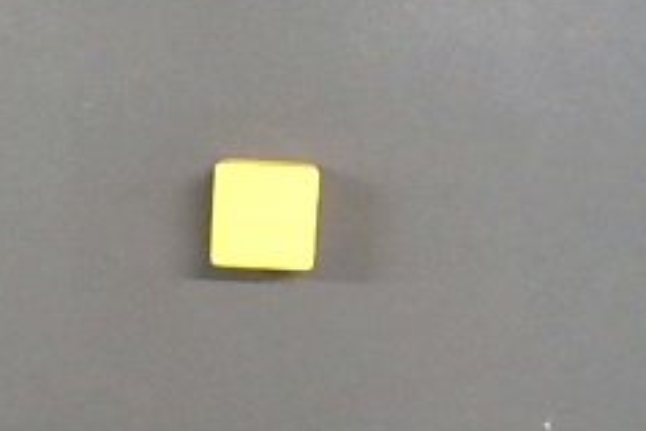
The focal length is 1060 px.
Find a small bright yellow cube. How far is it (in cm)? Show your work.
Pixel: (265, 195)
Opposite edges: (262, 267), (268, 158)
Size in pixels = sqrt((268 - 262)**2 + (267 - 158)**2) = 109 px
Real size ~ 5.3 cm
Depth = focal length * real size / size in pixels = 1060 * 5.3 / 109 = 51.5 cm
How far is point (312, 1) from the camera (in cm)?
53.7
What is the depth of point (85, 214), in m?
0.56
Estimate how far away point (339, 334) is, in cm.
57.2
